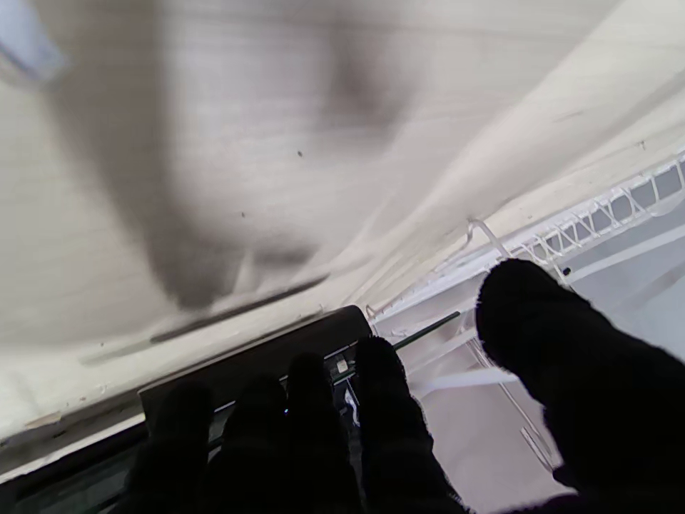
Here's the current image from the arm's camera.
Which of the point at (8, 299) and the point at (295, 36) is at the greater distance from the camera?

The point at (8, 299).

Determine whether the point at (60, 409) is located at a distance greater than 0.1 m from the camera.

Yes.

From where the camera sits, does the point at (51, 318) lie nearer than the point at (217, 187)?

No.

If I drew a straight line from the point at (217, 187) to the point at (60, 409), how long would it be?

About 0.209 m.

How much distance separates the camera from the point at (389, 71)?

About 0.080 m.

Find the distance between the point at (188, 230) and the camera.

About 0.102 m.

